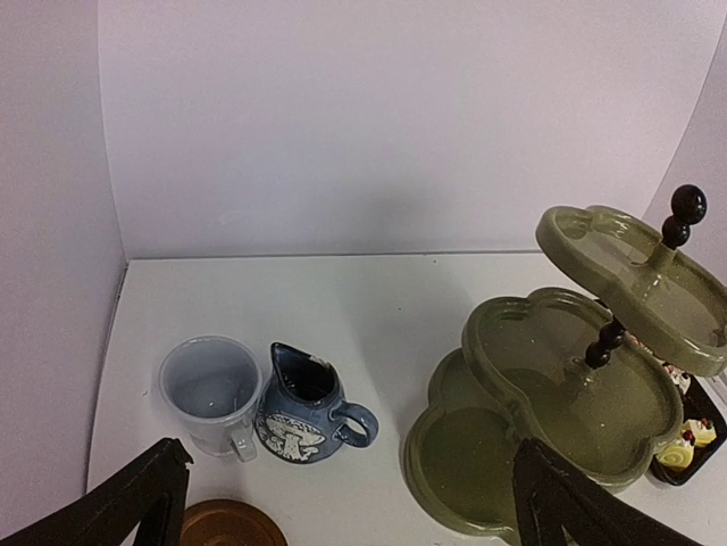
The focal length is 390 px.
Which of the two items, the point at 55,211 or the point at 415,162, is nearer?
the point at 55,211

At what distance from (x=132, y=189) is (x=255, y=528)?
0.440 meters

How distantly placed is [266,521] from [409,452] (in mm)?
156

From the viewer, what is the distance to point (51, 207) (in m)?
0.276

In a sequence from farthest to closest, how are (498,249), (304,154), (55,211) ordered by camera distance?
(498,249), (304,154), (55,211)

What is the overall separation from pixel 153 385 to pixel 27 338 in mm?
169

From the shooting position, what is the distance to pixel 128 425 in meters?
0.327

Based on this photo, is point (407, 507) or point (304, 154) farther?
point (304, 154)

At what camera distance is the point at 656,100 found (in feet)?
1.900

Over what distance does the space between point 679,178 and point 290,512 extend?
104.8cm

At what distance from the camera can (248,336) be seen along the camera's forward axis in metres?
0.454

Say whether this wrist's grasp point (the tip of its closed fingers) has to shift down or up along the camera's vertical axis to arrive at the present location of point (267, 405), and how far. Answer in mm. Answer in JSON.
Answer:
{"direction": "down", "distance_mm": 71}

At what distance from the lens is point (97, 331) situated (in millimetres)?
386

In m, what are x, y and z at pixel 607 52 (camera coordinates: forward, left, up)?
(0.491, -0.432, 0.361)

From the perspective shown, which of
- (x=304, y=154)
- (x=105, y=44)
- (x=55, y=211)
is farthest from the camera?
(x=304, y=154)

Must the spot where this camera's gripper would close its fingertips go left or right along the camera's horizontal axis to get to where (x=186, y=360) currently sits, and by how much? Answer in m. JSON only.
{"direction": "left", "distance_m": 0.145}

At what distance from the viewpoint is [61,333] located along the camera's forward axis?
289 millimetres

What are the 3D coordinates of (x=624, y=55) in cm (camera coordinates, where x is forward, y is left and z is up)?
(49.8, -48.0, 37.2)

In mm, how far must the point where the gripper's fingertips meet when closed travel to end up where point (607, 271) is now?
200

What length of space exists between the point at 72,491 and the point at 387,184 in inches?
21.73

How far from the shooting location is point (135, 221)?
0.497 metres

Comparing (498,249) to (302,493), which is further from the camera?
(498,249)

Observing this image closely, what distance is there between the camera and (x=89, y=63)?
1.052 ft

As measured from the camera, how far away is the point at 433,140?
0.539 m

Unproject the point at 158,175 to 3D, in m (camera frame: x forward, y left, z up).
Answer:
(0.467, 0.260, 0.121)

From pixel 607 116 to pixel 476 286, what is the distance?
1.362 feet

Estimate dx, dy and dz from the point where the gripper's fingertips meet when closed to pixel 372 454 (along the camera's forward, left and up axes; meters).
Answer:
(0.267, -0.020, -0.137)
